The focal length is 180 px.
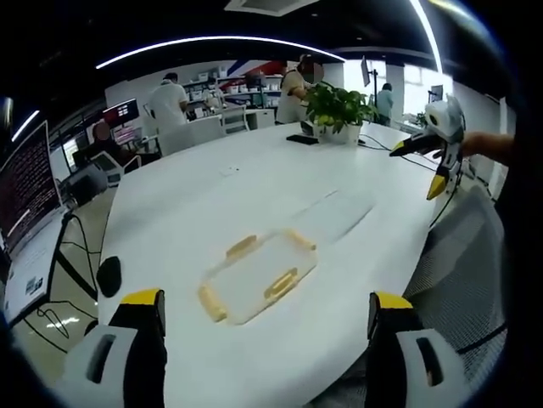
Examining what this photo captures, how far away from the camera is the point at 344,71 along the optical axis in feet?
14.221

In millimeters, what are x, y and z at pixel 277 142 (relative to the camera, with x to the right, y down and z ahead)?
(47, -344, 872)

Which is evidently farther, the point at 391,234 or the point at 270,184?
the point at 270,184

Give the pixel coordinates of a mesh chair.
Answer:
[457, 272]

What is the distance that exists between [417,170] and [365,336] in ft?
2.416

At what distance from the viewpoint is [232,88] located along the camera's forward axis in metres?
4.707

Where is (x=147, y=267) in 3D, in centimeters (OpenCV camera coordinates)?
(-24.1, 11.3, 28.5)

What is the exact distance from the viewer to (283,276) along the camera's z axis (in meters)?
0.230

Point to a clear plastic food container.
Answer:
(260, 273)

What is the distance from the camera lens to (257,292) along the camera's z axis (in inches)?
9.63

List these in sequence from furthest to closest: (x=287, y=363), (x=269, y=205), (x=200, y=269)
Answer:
(x=269, y=205)
(x=200, y=269)
(x=287, y=363)

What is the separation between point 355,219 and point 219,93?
5513mm

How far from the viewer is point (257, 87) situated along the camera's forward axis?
151.26 inches

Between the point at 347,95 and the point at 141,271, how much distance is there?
3.226 feet

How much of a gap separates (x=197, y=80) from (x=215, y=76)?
25.18 inches

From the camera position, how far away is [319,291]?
0.239m

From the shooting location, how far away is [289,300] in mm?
232

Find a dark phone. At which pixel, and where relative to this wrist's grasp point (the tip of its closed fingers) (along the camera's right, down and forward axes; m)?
(300,138), offset (0.172, -0.427, 0.757)

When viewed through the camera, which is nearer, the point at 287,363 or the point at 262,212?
the point at 287,363

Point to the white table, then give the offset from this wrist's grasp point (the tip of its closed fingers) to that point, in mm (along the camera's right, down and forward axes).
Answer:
(221,196), offset (-125, -86, 347)

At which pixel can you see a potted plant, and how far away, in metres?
(339,110), 0.717 metres

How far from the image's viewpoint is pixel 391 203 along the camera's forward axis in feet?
1.300
